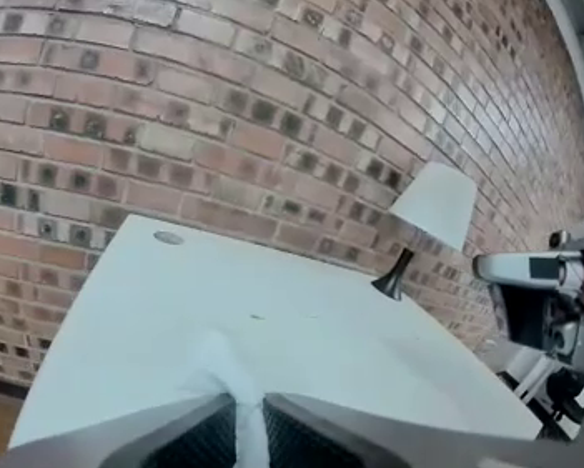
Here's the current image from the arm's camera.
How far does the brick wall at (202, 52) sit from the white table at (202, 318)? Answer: approximately 49.9 cm
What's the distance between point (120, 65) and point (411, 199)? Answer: approximately 70.5 cm
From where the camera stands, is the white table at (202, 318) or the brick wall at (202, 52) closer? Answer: the white table
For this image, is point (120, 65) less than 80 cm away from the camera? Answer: yes
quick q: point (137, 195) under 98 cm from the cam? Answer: yes
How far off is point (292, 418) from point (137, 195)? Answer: approximately 53.7 cm
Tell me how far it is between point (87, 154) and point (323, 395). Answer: approximately 58.4 cm
